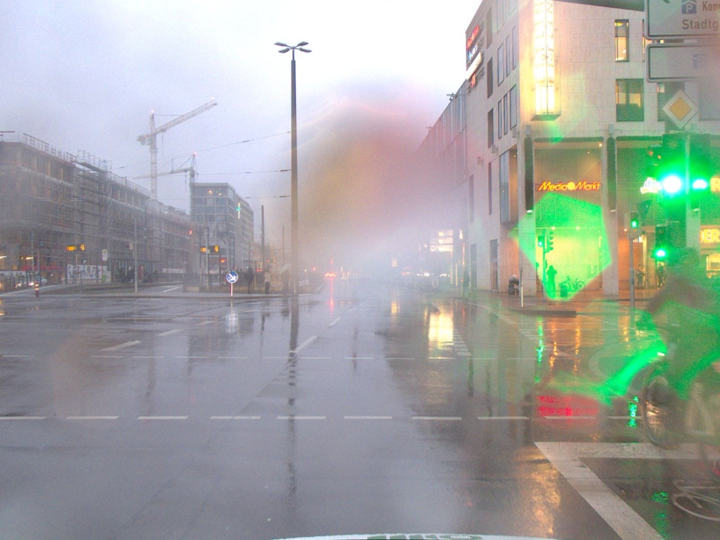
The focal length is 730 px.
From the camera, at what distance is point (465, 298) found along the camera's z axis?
5596cm

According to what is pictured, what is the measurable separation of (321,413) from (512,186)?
42.1 metres

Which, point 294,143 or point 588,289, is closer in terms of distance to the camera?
point 294,143

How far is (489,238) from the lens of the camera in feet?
177

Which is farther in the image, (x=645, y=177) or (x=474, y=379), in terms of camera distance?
(x=474, y=379)

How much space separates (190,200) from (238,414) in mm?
31940

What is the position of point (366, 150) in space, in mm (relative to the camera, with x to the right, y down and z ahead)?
(513, -8771, 55925)

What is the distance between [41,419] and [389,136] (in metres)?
49.9

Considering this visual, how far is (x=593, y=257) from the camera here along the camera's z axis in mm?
51041

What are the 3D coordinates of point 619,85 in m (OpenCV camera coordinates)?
(3.70, -2.51, 10.22)

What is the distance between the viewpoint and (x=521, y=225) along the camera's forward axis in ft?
146

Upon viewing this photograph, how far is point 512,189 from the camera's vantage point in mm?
47799

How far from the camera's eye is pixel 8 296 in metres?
46.2

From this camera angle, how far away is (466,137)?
63.4 meters

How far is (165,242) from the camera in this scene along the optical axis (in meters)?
38.1

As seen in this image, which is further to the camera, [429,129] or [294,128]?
[429,129]

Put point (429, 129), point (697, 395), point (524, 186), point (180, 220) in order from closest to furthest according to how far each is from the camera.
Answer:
point (697, 395) < point (180, 220) < point (524, 186) < point (429, 129)

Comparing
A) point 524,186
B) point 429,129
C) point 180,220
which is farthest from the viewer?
point 429,129

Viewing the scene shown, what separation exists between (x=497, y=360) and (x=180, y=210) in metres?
24.2

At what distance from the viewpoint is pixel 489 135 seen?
176 feet

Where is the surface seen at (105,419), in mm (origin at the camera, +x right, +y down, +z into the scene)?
(-2548, 1424, 7399)

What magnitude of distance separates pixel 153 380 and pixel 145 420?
7.59 feet

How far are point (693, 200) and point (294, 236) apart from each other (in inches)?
975
